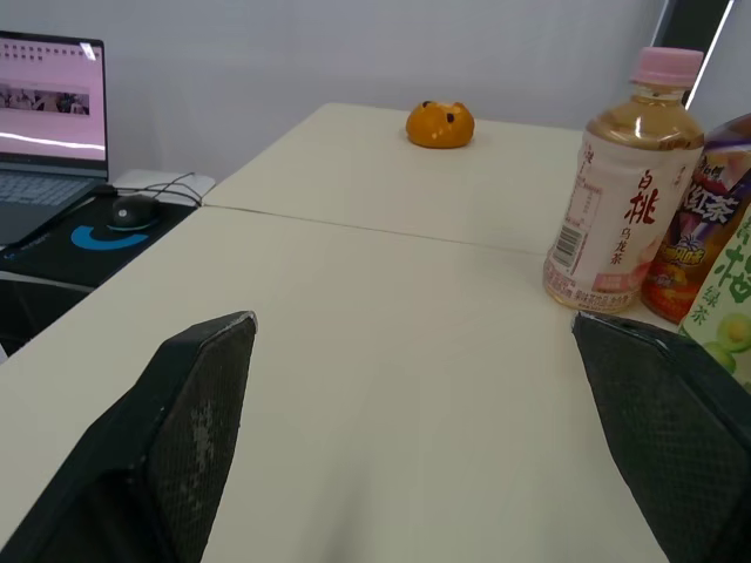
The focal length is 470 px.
1. Planning a pinch grasp on the pink-cap bottle: how wide is it?
Approximately 0.061 metres.
2. Estimate the physical length of the pink-cap bottle from the picture.
Approximately 0.152 metres.
3. Tell me the distance from the viewpoint to the pink-cap bottle.
Approximately 0.257 metres.
